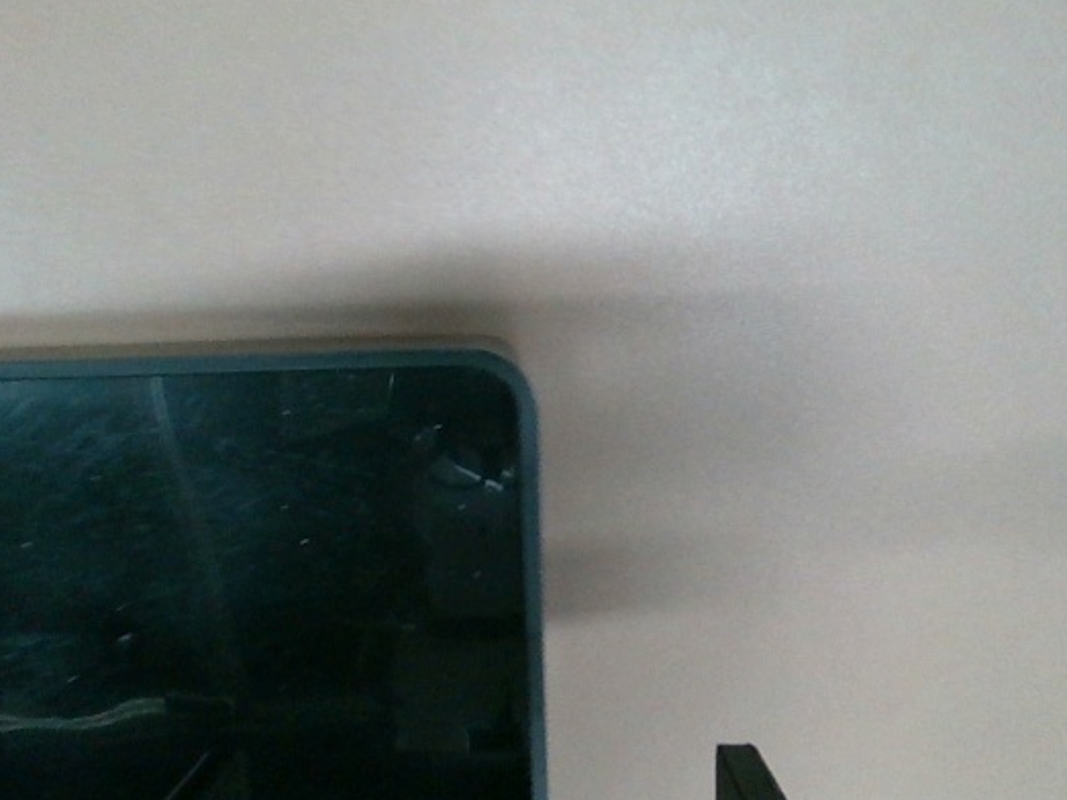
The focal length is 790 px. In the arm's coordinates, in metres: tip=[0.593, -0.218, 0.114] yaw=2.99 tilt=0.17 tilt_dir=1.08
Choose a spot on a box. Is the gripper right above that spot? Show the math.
Box: at (525, 590)
Where the gripper would land: (518, 556)
Offset right in the image ≈ 0.002 m
Offset up in the image ≈ -0.013 m
Image right, in the arm's axes = (cos(yaw), sin(yaw)) = (cos(2.99), sin(2.99)) = (-0.989, 0.151)
Image up, in the arm's axes = (-sin(yaw), cos(yaw)) = (-0.151, -0.989)
Move = offset right × image right + offset up × image up = 0.002 × (-0.989, 0.151) + (-0.013) × (-0.151, -0.989) = (0.000, 0.013) m
Goal = tip + move = (0.593, -0.218) + (0.000, 0.013) = (0.593, -0.205) m
Length of the move = √(0.000² + 0.013²) = 0.013 m
Lined up (within 0.02 m)? 0.013 < 0.02, so yes
